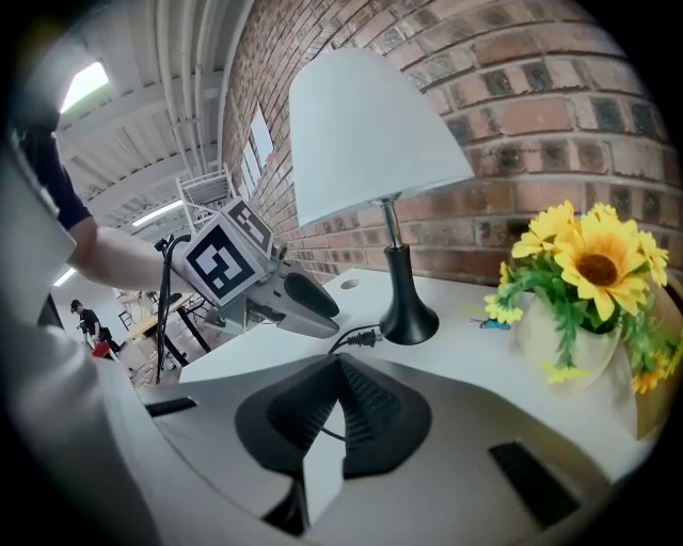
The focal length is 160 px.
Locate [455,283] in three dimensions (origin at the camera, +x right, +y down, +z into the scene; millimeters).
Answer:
(240, 29, 298)

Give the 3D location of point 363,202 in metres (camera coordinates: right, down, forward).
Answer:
(0.015, -0.046, 0.104)

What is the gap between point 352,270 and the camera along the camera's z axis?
547 mm

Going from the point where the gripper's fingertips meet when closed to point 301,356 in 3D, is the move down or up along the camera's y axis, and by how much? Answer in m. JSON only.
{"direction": "down", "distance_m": 0.097}

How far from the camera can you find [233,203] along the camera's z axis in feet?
0.424

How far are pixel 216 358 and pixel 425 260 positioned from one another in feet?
1.778

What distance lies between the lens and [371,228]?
42.8 cm

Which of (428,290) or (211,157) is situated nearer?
(428,290)

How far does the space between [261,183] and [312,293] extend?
39.15 inches

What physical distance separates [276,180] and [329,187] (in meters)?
0.785

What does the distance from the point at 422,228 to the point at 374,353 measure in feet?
0.872

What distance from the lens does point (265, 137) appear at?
0.623 meters

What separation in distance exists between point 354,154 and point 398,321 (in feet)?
0.710

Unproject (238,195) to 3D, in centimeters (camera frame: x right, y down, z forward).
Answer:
(-115.9, -83.7, 155.9)

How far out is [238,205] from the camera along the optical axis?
136mm

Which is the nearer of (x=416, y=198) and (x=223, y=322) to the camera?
(x=223, y=322)

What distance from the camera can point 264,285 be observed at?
154 mm

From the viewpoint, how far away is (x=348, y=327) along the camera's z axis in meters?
0.288

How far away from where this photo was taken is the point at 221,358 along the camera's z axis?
29.3 cm

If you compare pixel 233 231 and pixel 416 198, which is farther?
pixel 416 198

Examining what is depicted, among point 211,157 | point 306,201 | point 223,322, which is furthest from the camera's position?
point 211,157

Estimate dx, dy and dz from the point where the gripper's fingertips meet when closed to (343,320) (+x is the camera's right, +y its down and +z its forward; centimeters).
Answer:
(1.1, 4.9, 20.7)

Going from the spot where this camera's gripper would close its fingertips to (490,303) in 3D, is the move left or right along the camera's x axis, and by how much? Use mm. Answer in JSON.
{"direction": "right", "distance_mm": 153}

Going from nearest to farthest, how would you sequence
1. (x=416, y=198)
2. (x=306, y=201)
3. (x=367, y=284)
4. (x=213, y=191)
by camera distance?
(x=306, y=201), (x=416, y=198), (x=367, y=284), (x=213, y=191)

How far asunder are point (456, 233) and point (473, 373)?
242 mm

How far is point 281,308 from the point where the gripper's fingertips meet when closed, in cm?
7.4

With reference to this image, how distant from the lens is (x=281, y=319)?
0.168 m
